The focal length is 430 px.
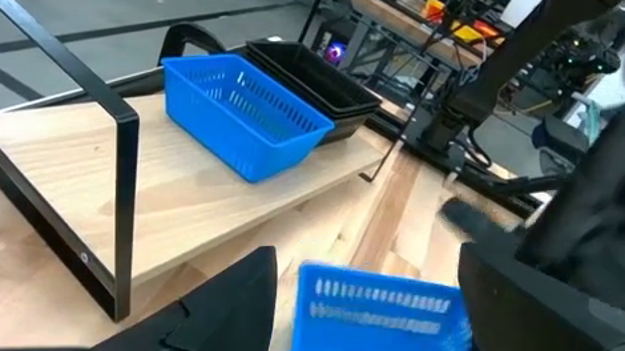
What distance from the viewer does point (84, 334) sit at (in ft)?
0.952

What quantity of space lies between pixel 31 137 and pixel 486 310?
37.2cm

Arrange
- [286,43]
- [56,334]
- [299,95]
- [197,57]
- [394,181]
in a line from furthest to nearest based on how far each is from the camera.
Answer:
[394,181] > [286,43] > [299,95] > [197,57] > [56,334]

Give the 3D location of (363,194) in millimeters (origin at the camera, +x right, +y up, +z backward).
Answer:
(70, -27, -587)

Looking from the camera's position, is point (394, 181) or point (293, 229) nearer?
point (293, 229)

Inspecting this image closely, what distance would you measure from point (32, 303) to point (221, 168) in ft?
0.621

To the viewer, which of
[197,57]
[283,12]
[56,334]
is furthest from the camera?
[283,12]

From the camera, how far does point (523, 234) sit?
26.6 cm

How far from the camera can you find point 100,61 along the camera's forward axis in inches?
82.94

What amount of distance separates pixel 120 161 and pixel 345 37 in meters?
2.591

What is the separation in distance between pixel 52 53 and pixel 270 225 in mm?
282

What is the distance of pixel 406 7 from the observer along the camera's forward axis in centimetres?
208.9

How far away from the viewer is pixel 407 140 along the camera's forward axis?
75.7 cm

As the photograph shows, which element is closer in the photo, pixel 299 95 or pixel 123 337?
pixel 123 337

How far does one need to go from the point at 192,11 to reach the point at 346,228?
303.5cm

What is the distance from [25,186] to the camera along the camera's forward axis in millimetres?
322

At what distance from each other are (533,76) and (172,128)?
2.389 m

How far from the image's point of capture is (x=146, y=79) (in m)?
0.542

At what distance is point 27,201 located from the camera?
341 mm

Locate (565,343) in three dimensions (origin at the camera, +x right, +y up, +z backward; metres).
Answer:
(0.039, -0.026, -0.064)

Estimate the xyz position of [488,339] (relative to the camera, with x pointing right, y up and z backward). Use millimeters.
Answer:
(37, -35, -88)

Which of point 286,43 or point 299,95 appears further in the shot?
point 286,43

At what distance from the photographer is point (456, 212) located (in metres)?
0.295
